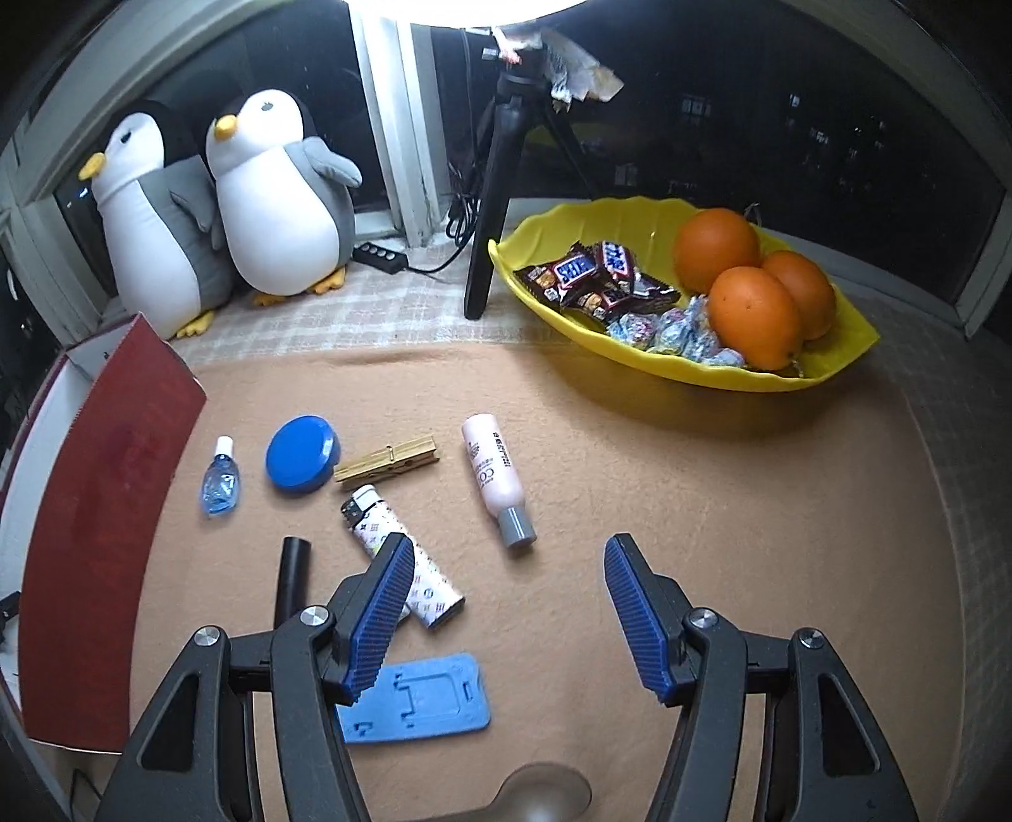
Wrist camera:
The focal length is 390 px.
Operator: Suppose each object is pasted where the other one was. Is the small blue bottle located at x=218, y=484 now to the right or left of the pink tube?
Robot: Right
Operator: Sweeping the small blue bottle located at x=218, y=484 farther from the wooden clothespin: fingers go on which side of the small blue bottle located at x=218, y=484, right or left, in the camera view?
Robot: Right
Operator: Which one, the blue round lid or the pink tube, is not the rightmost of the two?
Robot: The blue round lid
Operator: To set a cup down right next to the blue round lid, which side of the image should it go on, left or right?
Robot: Left
